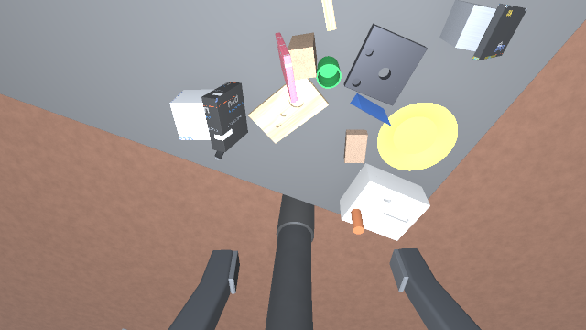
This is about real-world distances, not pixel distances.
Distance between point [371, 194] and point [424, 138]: 143 millimeters
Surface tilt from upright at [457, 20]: 0°
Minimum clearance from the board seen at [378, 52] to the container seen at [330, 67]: 18 millimeters
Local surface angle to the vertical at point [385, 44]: 90°
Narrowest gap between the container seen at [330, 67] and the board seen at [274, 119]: 19 millimeters
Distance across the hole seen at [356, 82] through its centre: 15 millimeters
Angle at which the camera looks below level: 56°
